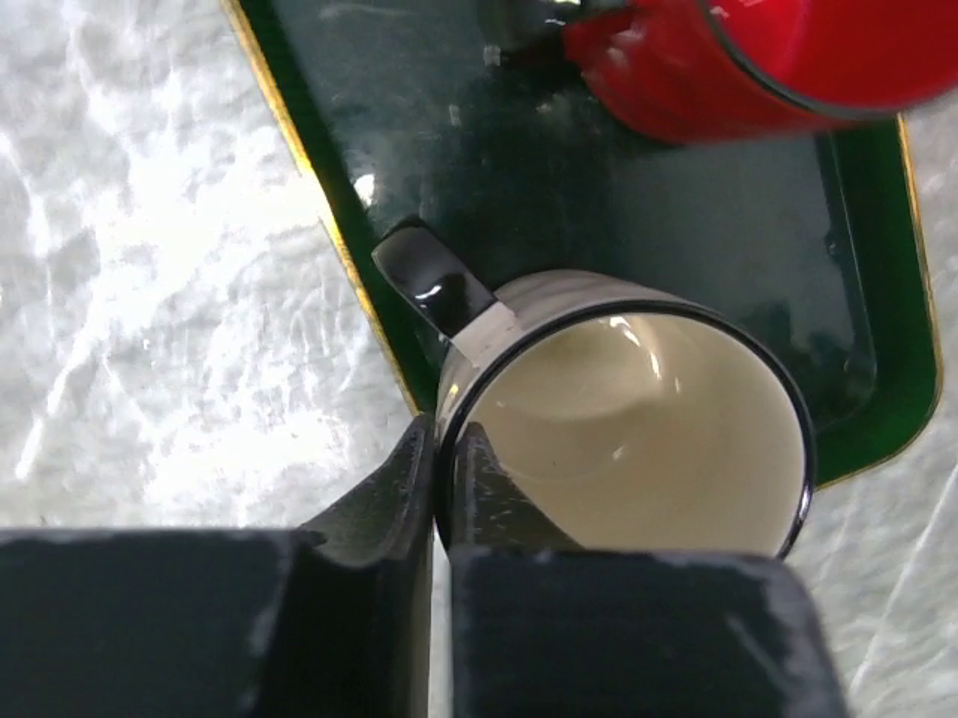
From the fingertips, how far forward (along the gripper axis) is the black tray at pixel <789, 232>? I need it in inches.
~3.6 in
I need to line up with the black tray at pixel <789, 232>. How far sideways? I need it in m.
0.119 m to the right
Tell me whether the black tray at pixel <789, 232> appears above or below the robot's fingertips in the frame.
above
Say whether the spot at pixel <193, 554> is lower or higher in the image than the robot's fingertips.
lower
